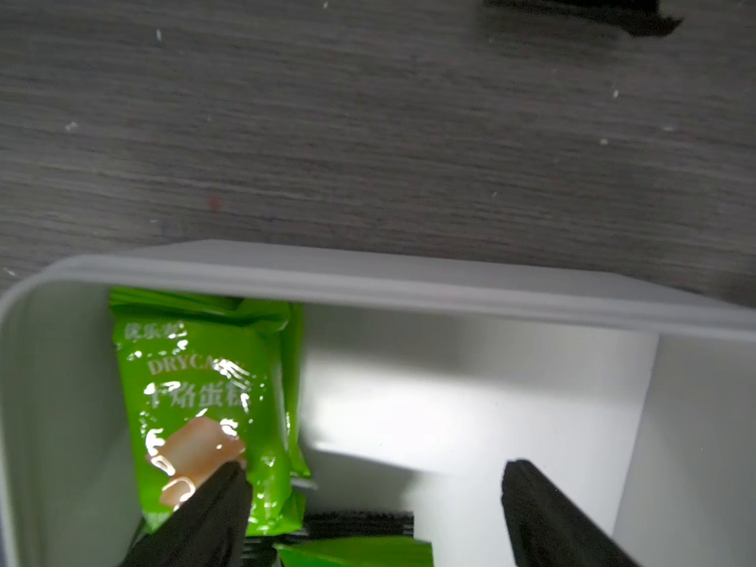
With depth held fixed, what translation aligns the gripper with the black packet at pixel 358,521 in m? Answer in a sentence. Adjust 0.002 m left and 0.043 m down.
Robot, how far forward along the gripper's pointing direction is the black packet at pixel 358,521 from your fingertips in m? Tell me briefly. Close to 0.016 m.
